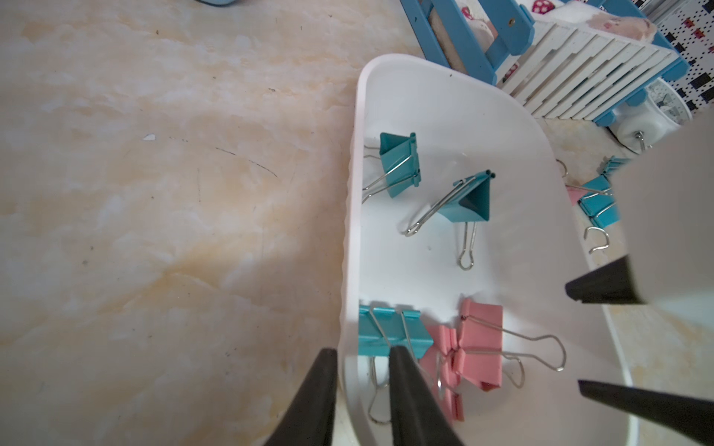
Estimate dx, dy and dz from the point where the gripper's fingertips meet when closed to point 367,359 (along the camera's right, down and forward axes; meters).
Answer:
(0.006, 0.032, 0.062)

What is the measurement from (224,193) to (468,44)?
0.887ft

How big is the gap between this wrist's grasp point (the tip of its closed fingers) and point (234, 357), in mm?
87

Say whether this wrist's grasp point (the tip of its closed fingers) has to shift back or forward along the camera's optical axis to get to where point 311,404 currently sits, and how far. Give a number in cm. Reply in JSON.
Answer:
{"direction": "back", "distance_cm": 2.9}

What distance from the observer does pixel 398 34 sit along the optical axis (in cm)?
32.1

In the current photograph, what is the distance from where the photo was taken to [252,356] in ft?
0.470

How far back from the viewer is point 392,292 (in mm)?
180

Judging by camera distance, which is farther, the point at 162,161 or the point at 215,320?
the point at 162,161

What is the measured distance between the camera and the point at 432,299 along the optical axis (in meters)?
0.188

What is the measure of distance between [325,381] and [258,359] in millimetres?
90

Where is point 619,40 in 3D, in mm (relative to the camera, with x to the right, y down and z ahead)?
(272, -175, 259)

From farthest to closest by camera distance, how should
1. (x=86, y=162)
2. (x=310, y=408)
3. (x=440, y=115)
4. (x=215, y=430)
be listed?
(x=440, y=115) → (x=86, y=162) → (x=215, y=430) → (x=310, y=408)

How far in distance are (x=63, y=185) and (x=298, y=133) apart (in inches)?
5.87

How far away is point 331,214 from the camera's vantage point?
0.192 metres

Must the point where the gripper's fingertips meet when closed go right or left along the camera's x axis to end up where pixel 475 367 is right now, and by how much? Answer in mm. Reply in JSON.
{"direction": "right", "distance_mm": 74}

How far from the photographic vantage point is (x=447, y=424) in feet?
0.201

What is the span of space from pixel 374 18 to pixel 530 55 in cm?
19.0

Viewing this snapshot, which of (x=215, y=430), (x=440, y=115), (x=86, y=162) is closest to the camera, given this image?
(x=215, y=430)

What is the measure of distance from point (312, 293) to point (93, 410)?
113mm

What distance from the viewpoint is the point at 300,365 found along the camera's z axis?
0.487ft

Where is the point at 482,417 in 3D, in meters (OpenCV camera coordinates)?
(0.082, 0.121, 0.163)

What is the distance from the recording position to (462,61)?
27.1 cm

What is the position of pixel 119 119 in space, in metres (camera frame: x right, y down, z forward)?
(-0.166, -0.066, 0.173)

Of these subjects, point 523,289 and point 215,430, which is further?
point 523,289

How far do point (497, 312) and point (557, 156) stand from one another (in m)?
0.257

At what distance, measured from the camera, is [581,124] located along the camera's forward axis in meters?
0.378

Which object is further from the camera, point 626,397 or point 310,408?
point 626,397
